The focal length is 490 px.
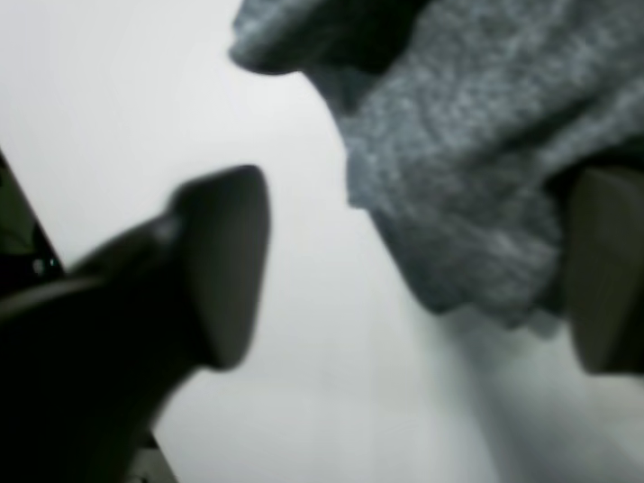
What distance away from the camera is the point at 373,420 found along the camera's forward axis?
6.57 inches

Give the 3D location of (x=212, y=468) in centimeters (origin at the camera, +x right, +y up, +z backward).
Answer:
(-5.1, -11.0, -25.6)

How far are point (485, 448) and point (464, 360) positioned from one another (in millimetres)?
27

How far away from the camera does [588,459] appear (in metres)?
0.114

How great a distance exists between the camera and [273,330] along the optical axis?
19.3 cm

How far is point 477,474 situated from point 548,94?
113 millimetres

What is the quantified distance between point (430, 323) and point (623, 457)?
59 millimetres

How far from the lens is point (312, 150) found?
0.155 meters

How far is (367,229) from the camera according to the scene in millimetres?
147

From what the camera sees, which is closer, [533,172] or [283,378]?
[533,172]

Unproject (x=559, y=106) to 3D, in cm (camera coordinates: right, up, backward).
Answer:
(4.3, 2.4, -8.1)

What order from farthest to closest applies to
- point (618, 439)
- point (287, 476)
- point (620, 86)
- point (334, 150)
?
1. point (287, 476)
2. point (334, 150)
3. point (618, 439)
4. point (620, 86)

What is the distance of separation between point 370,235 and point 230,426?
0.133m

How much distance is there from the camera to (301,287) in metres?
0.175

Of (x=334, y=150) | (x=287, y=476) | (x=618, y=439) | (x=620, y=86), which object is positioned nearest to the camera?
(x=620, y=86)

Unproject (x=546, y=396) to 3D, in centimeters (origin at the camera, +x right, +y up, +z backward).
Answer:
(5.7, -4.0, -11.8)

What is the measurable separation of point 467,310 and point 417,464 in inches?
2.42

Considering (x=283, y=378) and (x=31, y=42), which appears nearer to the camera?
(x=283, y=378)

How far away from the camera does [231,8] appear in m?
0.165

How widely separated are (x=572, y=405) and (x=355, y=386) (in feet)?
0.245

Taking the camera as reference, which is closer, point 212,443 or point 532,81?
point 532,81

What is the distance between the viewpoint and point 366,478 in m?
0.177

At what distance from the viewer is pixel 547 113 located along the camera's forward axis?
83 mm
